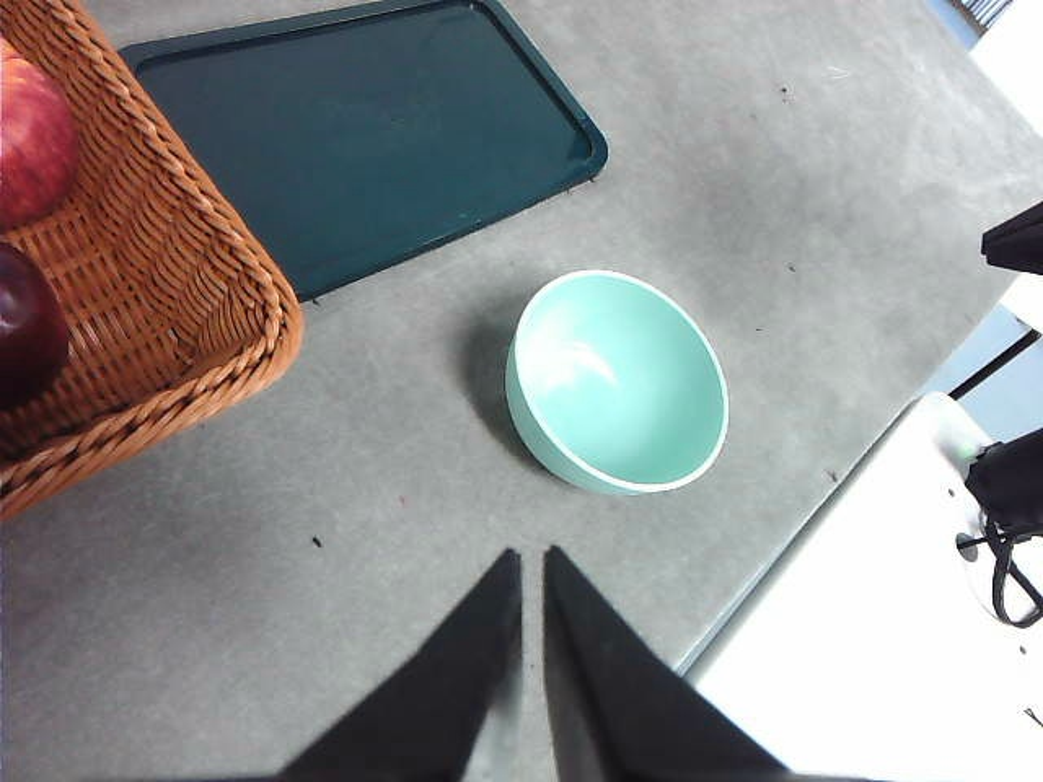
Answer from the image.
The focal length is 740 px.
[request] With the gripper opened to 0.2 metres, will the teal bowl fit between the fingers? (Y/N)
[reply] Y
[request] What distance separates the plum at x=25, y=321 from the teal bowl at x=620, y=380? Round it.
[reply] Roughly 0.28 metres
